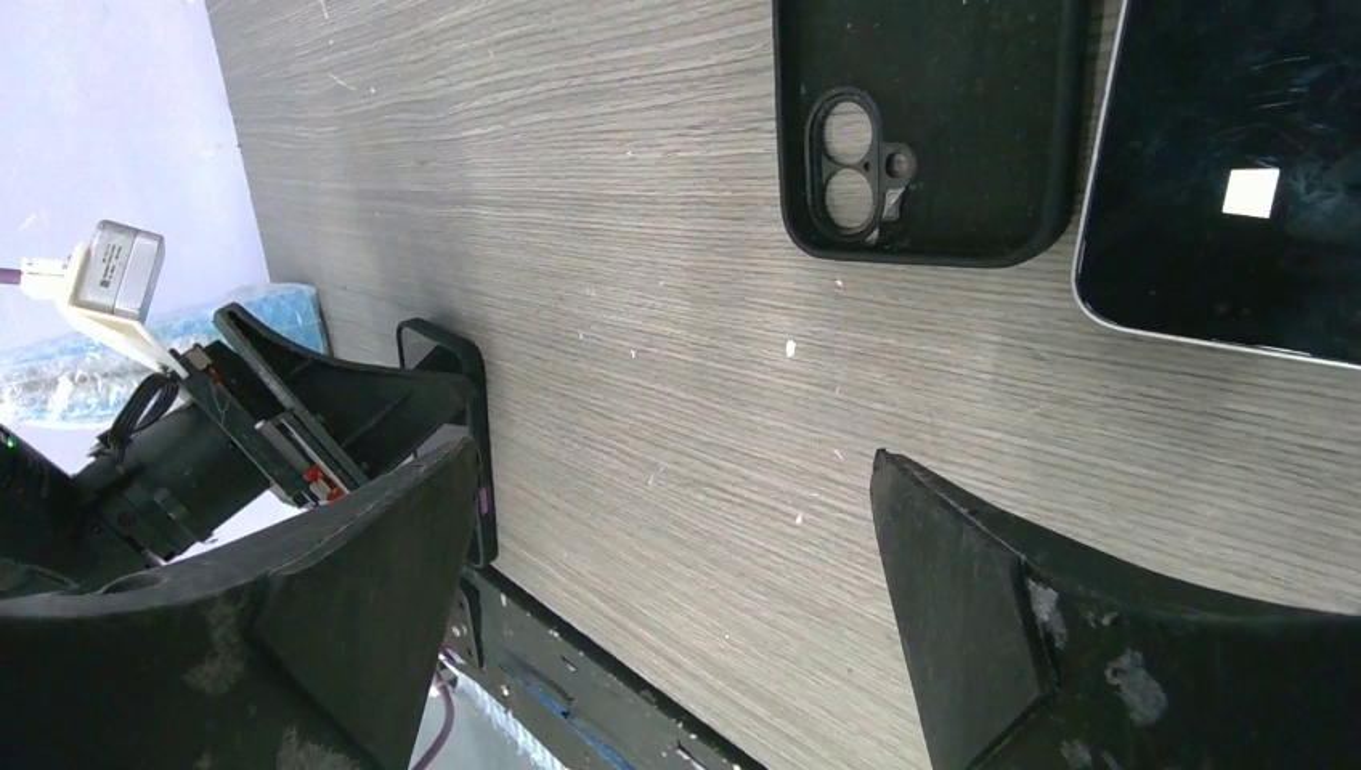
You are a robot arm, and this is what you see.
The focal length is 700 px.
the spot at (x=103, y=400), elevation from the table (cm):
14.6
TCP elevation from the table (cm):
8.7
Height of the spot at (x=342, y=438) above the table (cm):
8.1
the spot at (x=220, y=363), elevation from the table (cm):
11.6
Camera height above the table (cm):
17.9
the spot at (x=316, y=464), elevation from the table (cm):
9.6
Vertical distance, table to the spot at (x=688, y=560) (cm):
0.0
